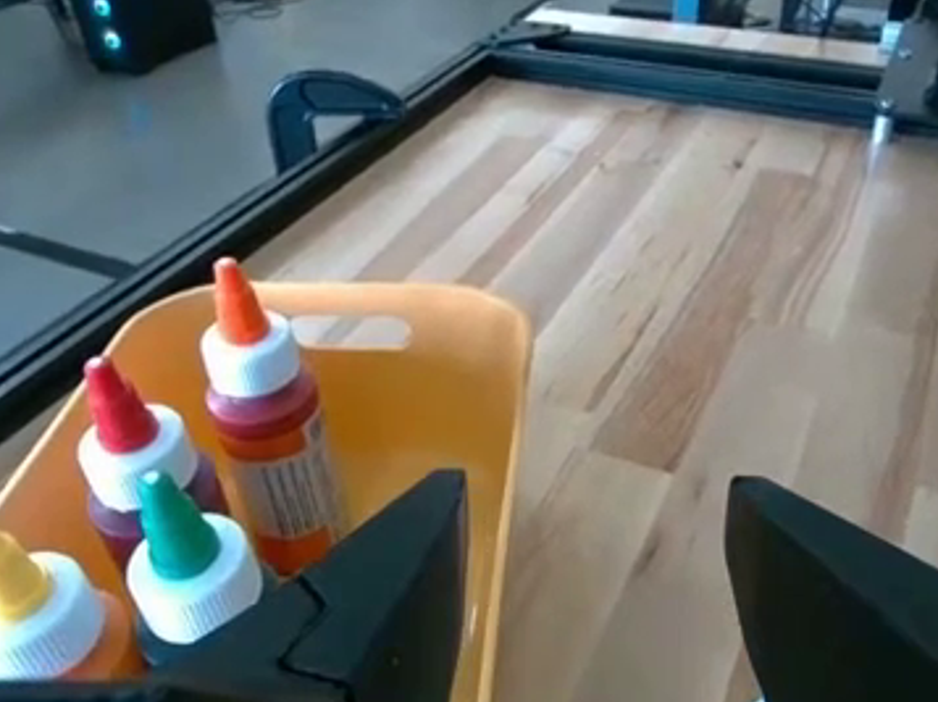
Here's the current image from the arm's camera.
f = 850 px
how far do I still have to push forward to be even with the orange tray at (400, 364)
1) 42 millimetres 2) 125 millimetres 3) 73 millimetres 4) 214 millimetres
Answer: 4
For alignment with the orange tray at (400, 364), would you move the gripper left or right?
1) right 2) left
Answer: 2
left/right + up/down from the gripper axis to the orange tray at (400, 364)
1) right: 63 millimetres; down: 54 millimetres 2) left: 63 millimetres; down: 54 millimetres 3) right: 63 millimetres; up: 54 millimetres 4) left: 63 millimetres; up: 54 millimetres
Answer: 2
